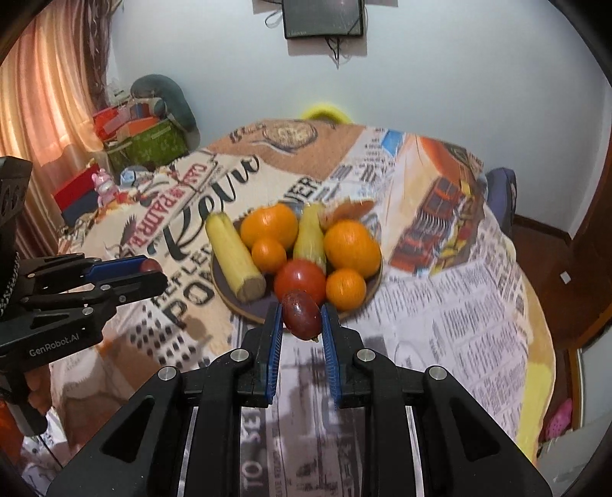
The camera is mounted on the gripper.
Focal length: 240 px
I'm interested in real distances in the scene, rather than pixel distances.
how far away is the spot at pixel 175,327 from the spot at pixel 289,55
That's roughly 134.3 cm.
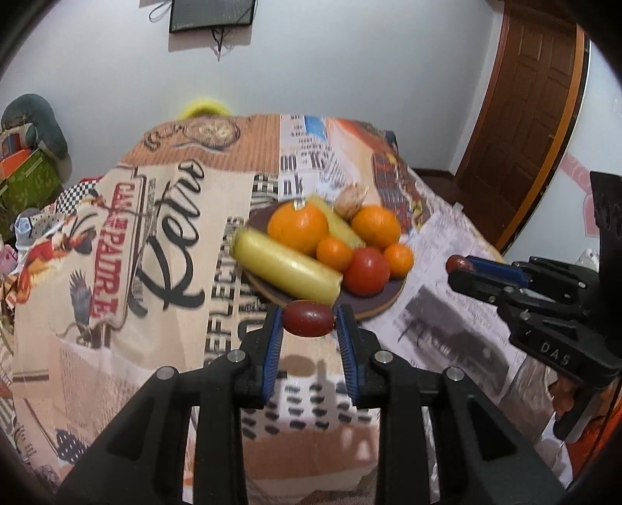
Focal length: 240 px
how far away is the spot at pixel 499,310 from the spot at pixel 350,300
That's roughly 14.9 cm.
